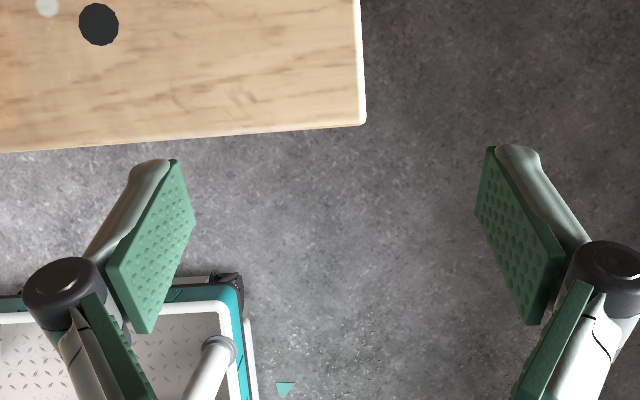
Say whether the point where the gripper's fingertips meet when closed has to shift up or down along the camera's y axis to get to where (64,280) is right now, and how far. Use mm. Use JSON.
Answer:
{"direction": "down", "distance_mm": 19}

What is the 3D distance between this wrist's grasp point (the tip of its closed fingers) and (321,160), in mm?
974

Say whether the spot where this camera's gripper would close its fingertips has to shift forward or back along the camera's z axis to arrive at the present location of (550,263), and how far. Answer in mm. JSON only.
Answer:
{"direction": "back", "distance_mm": 40}

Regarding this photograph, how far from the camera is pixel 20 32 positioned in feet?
0.699

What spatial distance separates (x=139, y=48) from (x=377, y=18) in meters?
0.913

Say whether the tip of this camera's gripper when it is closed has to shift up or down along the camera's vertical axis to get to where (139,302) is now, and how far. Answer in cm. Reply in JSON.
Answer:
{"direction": "down", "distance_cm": 2.6}

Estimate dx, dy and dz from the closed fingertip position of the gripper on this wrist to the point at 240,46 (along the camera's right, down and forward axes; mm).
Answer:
(-40, -68, 75)

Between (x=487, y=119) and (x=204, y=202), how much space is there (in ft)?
2.316

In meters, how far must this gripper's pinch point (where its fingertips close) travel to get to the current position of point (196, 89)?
0.112

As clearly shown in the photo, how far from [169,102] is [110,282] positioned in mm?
130

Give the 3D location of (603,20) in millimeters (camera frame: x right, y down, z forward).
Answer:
(629, -398, 1020)

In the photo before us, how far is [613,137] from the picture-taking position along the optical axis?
107.3 cm

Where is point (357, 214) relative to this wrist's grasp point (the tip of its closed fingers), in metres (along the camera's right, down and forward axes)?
(0.089, 0.038, 0.995)

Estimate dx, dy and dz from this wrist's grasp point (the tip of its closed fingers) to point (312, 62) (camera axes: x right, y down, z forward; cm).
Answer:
(-0.7, -6.1, 7.6)

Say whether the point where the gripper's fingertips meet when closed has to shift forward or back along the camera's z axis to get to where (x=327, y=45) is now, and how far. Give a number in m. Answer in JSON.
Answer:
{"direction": "forward", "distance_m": 0.074}

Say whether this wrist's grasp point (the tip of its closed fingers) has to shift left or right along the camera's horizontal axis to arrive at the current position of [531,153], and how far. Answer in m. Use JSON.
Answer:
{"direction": "right", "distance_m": 0.053}

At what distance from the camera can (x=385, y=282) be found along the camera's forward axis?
1.166m

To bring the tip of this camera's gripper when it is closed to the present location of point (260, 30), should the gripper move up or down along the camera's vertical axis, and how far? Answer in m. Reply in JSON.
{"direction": "up", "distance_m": 0.075}

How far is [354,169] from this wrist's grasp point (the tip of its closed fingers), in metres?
0.977

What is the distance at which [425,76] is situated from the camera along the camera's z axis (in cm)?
105.7
